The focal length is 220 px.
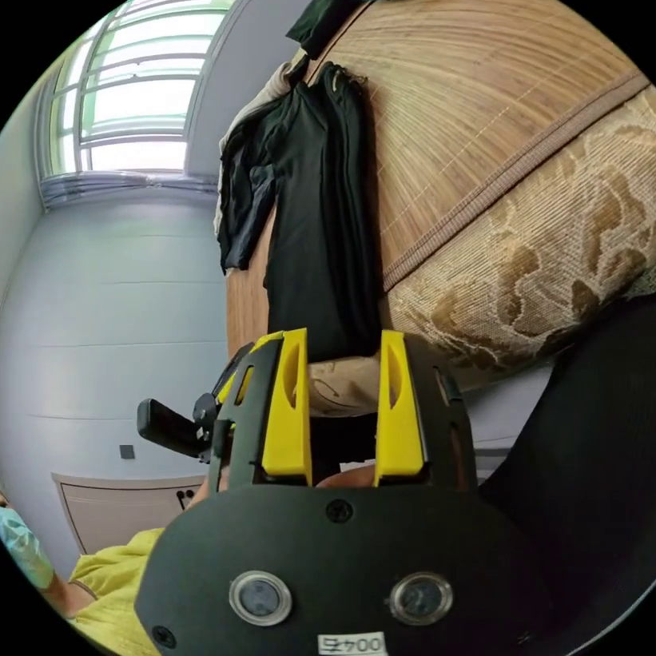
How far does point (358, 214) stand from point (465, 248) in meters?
0.104

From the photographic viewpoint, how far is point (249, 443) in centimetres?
6.5

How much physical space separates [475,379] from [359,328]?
0.369ft

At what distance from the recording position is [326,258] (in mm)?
205

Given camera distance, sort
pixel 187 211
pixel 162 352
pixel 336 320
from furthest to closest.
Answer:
pixel 187 211
pixel 162 352
pixel 336 320

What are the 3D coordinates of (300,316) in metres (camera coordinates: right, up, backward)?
(-0.034, 0.014, -0.266)

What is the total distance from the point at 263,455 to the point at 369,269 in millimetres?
159

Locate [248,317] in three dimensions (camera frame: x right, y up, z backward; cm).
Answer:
(-27.2, 3.8, -74.7)

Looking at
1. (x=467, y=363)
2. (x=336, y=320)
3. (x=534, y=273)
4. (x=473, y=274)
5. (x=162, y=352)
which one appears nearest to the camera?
(x=534, y=273)

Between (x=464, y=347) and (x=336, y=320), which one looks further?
(x=336, y=320)

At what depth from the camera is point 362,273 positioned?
185 mm

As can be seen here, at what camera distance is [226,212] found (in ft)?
3.173

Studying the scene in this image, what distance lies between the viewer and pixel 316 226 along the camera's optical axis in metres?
0.244

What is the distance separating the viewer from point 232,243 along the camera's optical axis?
3.487 feet

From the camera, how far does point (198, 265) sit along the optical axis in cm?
178.1

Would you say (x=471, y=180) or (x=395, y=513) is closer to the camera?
(x=395, y=513)

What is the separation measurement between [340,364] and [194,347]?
1.670m

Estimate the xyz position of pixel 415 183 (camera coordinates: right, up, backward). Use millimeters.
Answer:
(66, 115, -148)

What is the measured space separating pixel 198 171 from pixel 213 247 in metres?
0.851

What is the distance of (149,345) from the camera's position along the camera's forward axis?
1376 mm

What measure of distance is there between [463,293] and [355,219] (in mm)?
120

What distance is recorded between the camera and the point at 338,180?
207mm

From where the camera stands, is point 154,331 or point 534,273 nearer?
point 534,273
